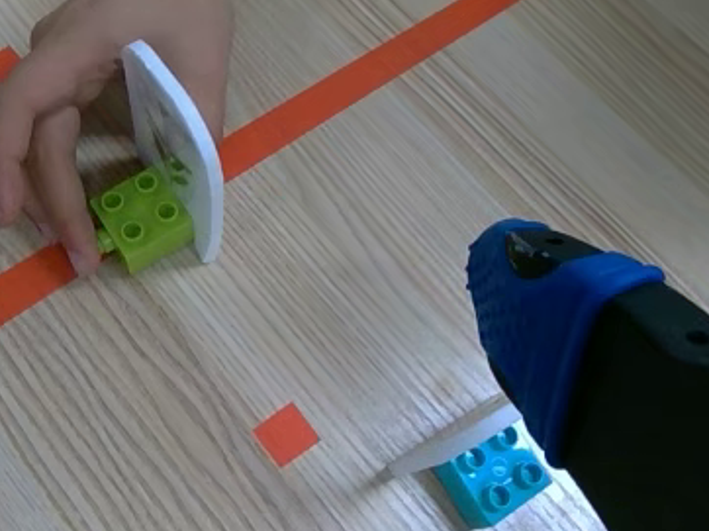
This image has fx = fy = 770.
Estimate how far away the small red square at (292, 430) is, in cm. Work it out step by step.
Physical size ≈ 2.0 cm
Edges: (267, 449), (306, 420)
Size in the image = √((306 - 267)² + (449 - 420)²) = 49 px
Distance from the camera = focal length · physical size / size in the image = 770 · 2.0 / 49 = 31.4 cm
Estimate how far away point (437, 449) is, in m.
0.25
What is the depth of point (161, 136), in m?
0.29
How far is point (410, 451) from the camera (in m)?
0.29
